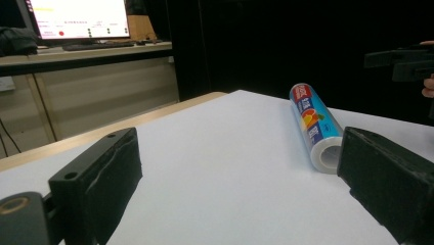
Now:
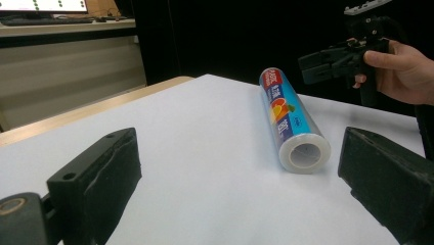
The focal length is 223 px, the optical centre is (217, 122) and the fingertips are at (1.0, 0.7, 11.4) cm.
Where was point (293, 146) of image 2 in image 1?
[323, 148]
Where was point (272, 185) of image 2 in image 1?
[303, 184]
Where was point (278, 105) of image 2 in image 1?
[309, 115]
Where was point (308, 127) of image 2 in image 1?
[337, 131]
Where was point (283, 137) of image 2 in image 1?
[313, 140]
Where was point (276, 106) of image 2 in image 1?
[307, 116]
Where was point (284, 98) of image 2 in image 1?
[313, 109]
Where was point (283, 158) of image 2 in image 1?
[314, 160]
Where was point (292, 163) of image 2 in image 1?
[322, 164]
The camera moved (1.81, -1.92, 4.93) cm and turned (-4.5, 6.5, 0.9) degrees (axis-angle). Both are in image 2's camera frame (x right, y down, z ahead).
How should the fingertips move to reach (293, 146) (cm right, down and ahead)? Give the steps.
Same point in image 1: (323, 148)
Lens distortion: small
Without the rotation = (323, 148) rotated by (4.5, -6.5, -0.9) degrees = (293, 128)
Shift in y = 128 - 146 = -18 px
Pixels from centre = 128 - 122 = 6 px
Depth = (focal length · move down - pixels from centre · move ahead) / shift = (223 · (-1.92) - 6 · 4.93) / (-18) = (-428.16 - 29.58) / (-18) = -457.74 / (-18) = 25.4 cm
Right of the camera = (x - centre x) · depth / focal length = (293 - 217) · 25.4 / 223 = 8.7 cm
Down from the camera = (y - centre y) · depth / focal length = (146 - 122) · 25.4 / 223 = 2.7 cm
From the fingertips = (right, down, depth) - fingertips = (8.7, 2.7, 25.4) - (1.0, 0.7, 11.4) = (7.7, 2.0, 14.0) cm
Between the fingers? no
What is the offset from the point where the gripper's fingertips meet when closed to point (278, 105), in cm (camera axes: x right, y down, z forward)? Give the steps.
Same point in image 1: (309, 115)
Lens distortion: small
Without the rotation = (309, 115) rotated by (4.5, -6.5, -0.9) degrees = (281, 97)
Shift in y = 97 - 105 = -8 px, too small to triangulate
Depth by eye ≈ 33.6 cm
Right of the camera = (x - centre x) · depth / focal length = (278 - 217) · 33.6 / 223 = 9.2 cm
Down from the camera = (y - centre y) · depth / focal length = (105 - 122) · 33.6 / 223 = -2.6 cm
From the fingertips = (right, down, depth) - fingertips = (9.2, -2.6, 33.6) - (1.0, 0.7, 11.4) = (8.2, -3.3, 22.2) cm
Between the fingers? no
